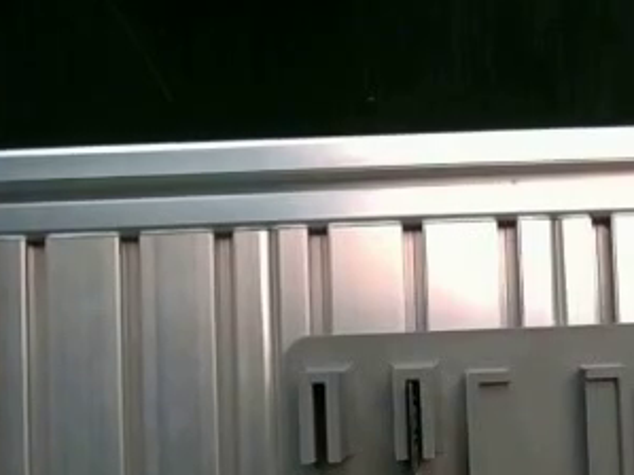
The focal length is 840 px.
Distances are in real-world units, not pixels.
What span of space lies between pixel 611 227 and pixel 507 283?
0.05 meters

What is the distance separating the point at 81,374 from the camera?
0.36 metres

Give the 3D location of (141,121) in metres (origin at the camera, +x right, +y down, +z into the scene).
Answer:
(-0.242, -0.159, 1.254)

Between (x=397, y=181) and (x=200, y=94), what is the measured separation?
0.93m

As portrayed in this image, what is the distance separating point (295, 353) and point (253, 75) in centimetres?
94.0

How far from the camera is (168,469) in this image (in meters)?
0.35

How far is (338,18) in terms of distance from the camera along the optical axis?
1237mm

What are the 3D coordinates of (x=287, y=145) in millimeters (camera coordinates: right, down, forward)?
(-11, -38, 365)

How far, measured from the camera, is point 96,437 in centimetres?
35.7

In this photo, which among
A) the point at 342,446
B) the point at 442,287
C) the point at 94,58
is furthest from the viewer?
the point at 94,58

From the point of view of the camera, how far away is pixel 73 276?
0.37m

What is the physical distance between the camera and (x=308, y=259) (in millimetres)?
359

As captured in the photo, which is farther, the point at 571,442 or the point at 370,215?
the point at 370,215

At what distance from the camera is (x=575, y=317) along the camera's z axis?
1.107 feet

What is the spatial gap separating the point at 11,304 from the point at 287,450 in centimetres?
13.1

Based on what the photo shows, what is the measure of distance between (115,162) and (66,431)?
11.4cm

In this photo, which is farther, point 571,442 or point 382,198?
point 382,198

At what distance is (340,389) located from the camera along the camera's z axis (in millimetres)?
323

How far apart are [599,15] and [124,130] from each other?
68.9cm

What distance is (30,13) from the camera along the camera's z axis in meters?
1.31

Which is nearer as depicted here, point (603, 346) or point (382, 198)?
point (603, 346)

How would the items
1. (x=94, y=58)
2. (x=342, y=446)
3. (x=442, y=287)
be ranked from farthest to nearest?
1. (x=94, y=58)
2. (x=442, y=287)
3. (x=342, y=446)

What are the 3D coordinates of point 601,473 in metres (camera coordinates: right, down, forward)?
(0.111, 0.093, 0.313)
